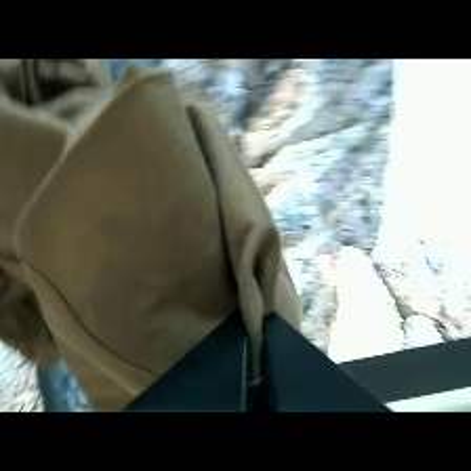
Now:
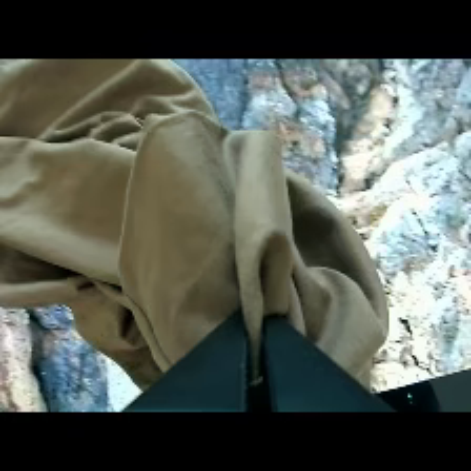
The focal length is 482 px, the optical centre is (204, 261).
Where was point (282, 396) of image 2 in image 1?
on the gripper
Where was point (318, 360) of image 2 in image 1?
on the gripper
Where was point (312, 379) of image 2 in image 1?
on the gripper
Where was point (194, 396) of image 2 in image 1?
on the gripper
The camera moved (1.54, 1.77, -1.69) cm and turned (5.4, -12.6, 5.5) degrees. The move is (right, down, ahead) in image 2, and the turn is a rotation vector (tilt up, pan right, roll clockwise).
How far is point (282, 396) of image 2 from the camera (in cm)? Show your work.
In image 1: it moves with the camera, so can't triangulate
Depth by eye ≈ 10.4 cm
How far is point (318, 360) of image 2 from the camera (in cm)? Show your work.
In image 1: it moves with the camera, so can't triangulate
Depth by eye ≈ 12.1 cm
